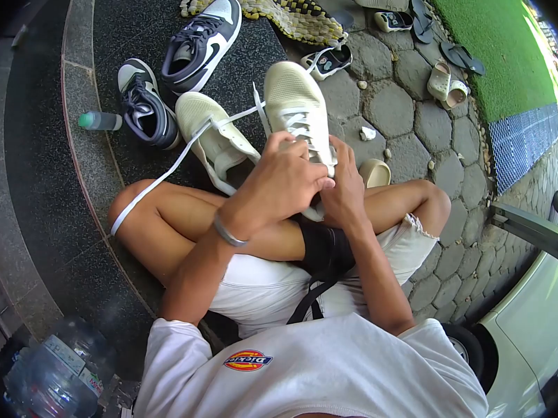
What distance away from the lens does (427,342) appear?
22.7 centimetres

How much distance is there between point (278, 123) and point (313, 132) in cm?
5.8

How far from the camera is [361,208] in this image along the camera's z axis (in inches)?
13.76

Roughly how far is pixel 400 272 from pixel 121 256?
60.0cm

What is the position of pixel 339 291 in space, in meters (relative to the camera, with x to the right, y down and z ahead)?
(0.122, 0.164, 0.396)

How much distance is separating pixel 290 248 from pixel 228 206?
0.591 ft

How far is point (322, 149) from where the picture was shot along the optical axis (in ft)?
1.107

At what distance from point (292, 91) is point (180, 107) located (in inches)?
8.86

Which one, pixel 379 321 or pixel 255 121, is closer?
pixel 379 321

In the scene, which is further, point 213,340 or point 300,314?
point 213,340

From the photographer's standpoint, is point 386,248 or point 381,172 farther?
point 381,172

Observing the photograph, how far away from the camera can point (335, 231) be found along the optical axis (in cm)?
41.2

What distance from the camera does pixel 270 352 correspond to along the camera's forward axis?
247 mm

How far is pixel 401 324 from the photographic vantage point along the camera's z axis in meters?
0.317

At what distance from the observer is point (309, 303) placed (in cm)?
34.9

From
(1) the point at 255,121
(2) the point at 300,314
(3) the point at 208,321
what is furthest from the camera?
(3) the point at 208,321

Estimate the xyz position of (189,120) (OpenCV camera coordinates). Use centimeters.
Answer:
(-17.2, -17.1, 36.6)

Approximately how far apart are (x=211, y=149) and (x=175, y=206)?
13.5 cm

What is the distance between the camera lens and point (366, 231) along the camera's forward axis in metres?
0.337

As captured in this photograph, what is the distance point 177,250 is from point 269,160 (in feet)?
0.627

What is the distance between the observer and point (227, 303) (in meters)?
0.353

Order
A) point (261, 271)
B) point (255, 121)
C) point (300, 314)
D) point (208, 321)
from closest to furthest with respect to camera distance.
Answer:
point (300, 314), point (261, 271), point (255, 121), point (208, 321)

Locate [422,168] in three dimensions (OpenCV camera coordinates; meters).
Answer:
(0.504, -0.147, 0.626)
